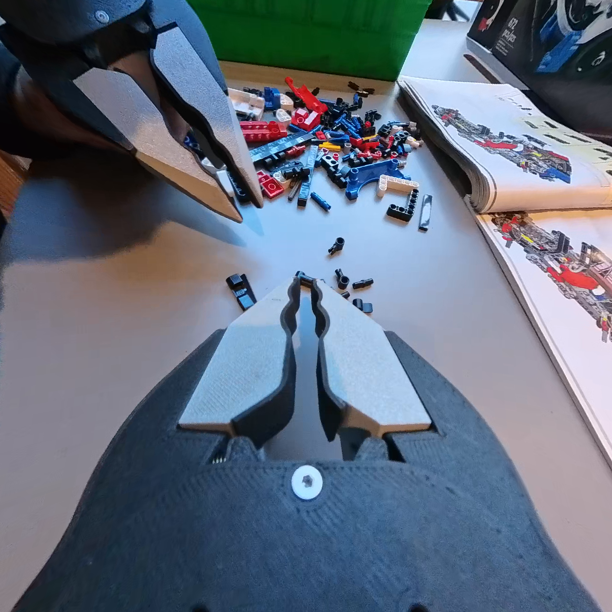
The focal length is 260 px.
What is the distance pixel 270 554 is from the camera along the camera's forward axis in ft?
0.135

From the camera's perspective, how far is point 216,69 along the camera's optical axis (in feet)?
0.496

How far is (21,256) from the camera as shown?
18.1 cm

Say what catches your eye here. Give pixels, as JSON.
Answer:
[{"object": "small black pin", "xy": [304, 277]}]

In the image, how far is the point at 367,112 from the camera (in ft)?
1.026

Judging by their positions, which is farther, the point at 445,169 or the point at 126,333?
the point at 445,169

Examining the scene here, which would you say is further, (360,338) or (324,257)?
(324,257)

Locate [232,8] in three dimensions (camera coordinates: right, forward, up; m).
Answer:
(-0.085, 0.298, 0.345)

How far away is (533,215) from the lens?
0.255 meters

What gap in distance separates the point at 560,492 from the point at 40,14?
1.202 ft

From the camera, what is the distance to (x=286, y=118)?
11.11 inches

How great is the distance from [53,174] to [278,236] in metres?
0.201

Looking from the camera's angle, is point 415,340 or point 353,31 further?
point 353,31

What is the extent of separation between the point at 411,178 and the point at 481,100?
0.712 ft

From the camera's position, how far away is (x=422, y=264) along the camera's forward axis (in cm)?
21.7

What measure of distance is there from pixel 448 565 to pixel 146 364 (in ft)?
0.550

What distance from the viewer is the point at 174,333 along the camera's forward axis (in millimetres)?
168

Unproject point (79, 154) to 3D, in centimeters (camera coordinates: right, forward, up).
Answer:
(-20.7, 23.5, 13.8)
